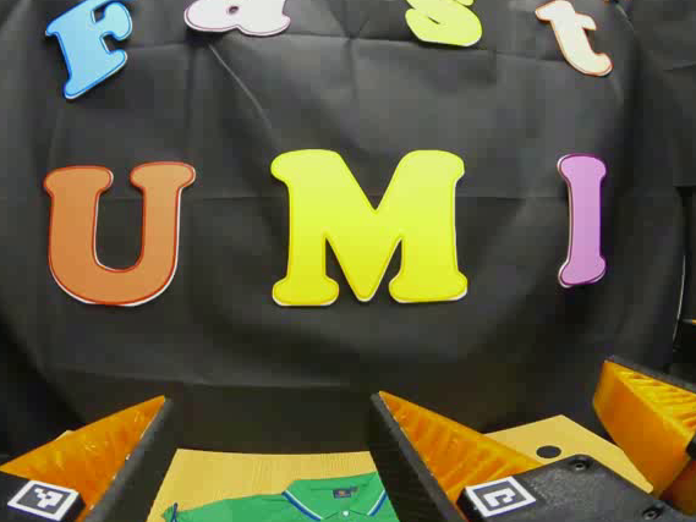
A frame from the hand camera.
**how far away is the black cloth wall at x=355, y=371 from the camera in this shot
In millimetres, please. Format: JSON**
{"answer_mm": 676}

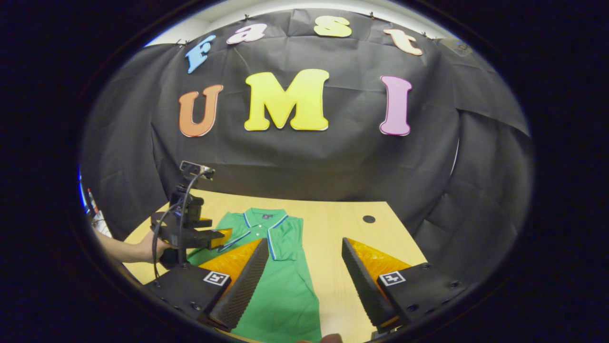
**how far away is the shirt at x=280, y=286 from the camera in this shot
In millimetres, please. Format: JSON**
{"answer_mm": 275}

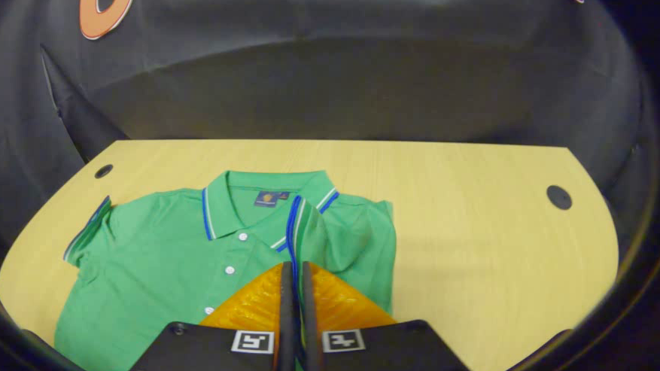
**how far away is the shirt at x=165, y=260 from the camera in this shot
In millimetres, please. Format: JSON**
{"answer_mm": 207}

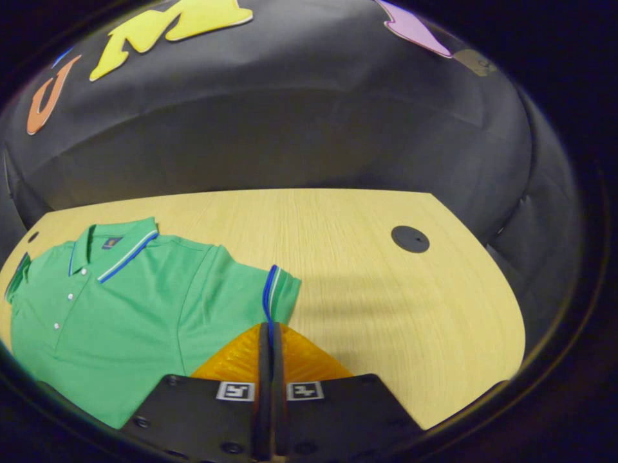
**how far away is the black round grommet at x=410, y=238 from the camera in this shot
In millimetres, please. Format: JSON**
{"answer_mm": 239}

